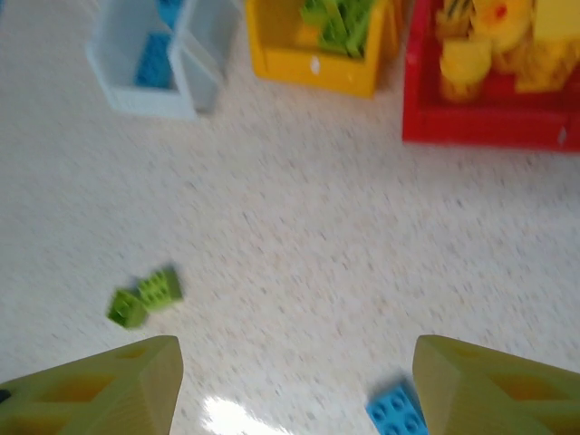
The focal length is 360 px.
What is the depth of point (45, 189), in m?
0.453
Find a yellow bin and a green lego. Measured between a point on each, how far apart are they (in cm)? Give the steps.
Yellow bin: pixel (286, 54), depth ≈ 31.1 cm
Green lego: pixel (128, 312), depth ≈ 34.8 cm
Difference in the image plane ≈ 28.3 cm
Depth difference = 34.8 − 31.1 = 3.7 cm
Distance = √(difference in the image plane² + depth difference²) = √(28.3² + 3.7²) = 28.5 cm
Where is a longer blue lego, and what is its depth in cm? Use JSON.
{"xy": [393, 412], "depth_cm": 25.2}
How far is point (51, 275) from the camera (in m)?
0.420
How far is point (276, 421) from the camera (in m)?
0.297
